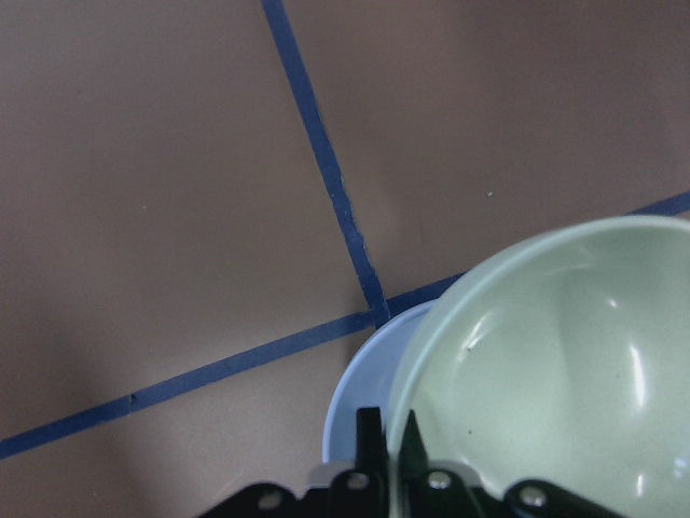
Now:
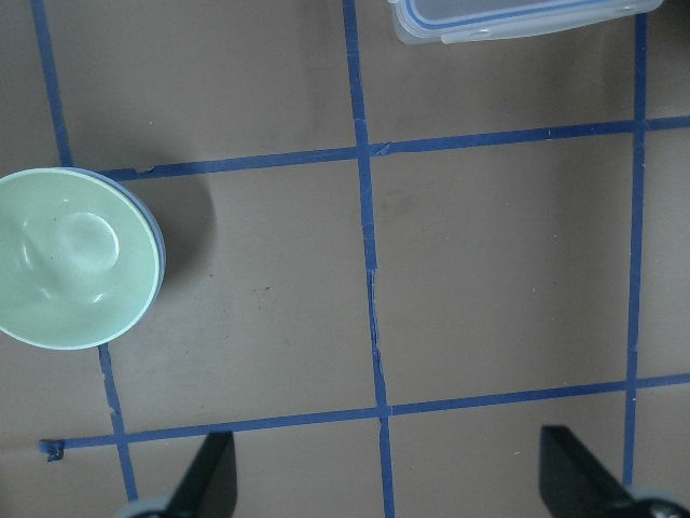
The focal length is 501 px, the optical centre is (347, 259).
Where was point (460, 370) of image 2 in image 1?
out of view
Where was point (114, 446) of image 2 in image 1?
out of view
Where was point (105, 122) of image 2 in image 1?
[418, 210]
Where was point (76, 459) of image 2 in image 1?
out of view
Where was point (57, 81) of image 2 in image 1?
[338, 166]
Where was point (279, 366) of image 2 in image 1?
out of view
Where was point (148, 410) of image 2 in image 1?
out of view
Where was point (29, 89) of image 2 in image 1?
[297, 188]
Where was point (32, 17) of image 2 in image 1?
[287, 78]
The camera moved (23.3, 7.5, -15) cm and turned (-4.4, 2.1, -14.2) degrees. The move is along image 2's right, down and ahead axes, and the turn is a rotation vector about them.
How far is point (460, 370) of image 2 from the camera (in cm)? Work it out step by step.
In image 1: out of view, so can't triangulate
Depth ≈ 46.5 cm
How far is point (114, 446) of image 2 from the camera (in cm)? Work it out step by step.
In image 1: out of view, so can't triangulate
Depth ≈ 46.8 cm
